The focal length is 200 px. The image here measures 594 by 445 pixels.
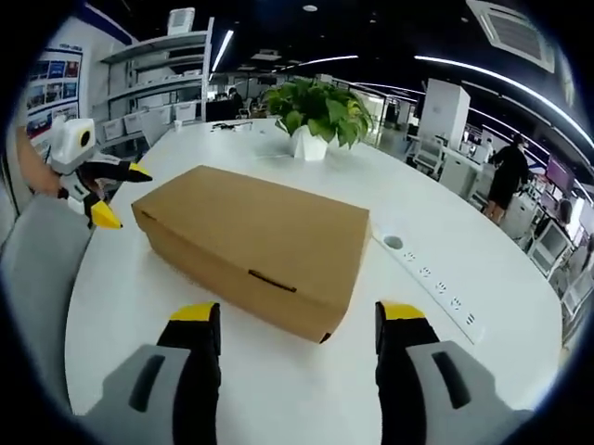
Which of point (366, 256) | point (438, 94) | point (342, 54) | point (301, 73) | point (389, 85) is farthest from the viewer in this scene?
point (301, 73)

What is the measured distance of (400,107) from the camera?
4.75 metres

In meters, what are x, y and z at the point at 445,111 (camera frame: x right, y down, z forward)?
(3.833, -2.793, 3.395)

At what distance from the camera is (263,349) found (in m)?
0.17

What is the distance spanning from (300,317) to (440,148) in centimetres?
319.4

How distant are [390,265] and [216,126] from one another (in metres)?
1.37

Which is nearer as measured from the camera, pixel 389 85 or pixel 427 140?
pixel 427 140

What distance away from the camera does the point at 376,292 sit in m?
0.24

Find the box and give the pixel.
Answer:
(255, 241)

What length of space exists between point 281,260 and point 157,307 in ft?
0.60

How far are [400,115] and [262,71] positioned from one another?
15.852 ft

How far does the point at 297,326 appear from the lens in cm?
17.2

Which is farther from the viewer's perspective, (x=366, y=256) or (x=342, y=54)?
(x=342, y=54)

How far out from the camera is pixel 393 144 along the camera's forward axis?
14.813ft

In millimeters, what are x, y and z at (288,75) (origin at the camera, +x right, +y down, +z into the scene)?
(-315, -5016, 5473)

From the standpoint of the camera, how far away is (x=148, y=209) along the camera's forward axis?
0.643ft

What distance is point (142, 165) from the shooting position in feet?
1.86

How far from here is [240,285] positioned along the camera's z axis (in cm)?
16.6
